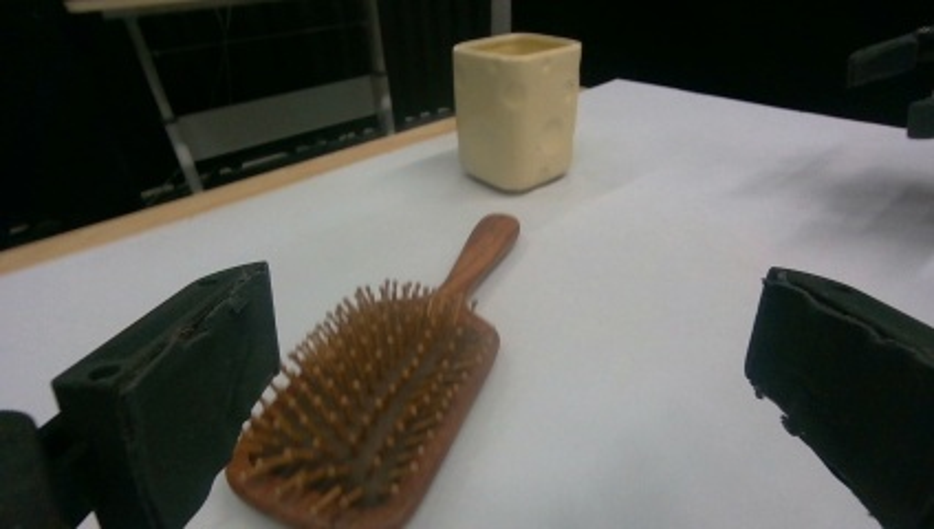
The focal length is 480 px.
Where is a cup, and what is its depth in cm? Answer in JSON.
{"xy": [516, 69], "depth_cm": 34.6}
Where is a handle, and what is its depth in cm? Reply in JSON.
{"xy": [494, 236], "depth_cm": 31.9}
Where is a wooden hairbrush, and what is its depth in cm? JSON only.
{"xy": [351, 428], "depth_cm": 18.2}
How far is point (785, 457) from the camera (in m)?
0.197
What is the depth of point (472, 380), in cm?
22.1
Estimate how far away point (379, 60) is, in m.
1.787
